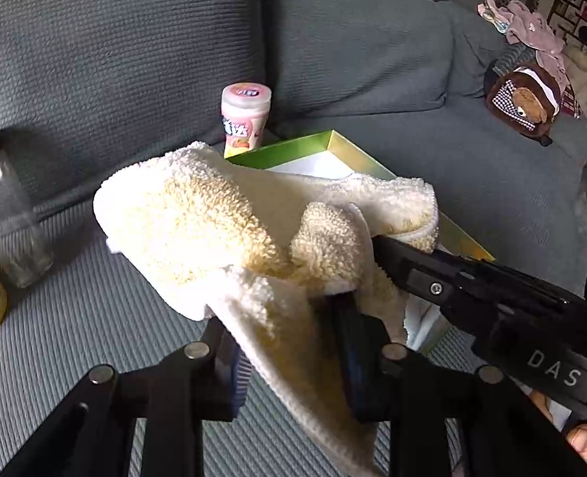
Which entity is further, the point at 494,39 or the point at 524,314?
the point at 494,39

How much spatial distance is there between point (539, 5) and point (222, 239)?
18.021 ft

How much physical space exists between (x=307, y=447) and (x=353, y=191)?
0.207 m

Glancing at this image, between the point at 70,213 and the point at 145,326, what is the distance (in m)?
0.199

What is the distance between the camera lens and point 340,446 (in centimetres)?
7.3

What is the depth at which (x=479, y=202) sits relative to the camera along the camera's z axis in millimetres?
532

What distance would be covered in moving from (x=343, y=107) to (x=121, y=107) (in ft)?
1.509

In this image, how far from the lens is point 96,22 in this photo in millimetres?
247

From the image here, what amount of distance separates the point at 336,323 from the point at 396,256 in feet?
0.165

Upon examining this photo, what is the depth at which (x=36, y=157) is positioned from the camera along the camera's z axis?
27.5 centimetres

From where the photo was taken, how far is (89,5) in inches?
9.13

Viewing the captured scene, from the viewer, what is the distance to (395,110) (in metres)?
0.724

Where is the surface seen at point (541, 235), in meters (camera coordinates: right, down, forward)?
(0.501, 0.006, 0.511)

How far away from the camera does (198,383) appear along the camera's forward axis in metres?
0.073

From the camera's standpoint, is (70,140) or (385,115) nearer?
(70,140)

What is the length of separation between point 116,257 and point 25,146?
172 mm

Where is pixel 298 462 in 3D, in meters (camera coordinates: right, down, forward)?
(0.003, 0.181, 0.214)

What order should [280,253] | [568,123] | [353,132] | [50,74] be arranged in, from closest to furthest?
[280,253] → [50,74] → [353,132] → [568,123]

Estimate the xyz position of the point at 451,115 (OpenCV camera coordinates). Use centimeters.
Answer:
(47.7, -36.2, 83.3)

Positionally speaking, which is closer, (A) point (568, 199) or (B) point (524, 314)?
(B) point (524, 314)

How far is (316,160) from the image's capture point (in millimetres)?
423

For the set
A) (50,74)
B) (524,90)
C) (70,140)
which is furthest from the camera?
(524,90)

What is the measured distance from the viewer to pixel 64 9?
0.215 m
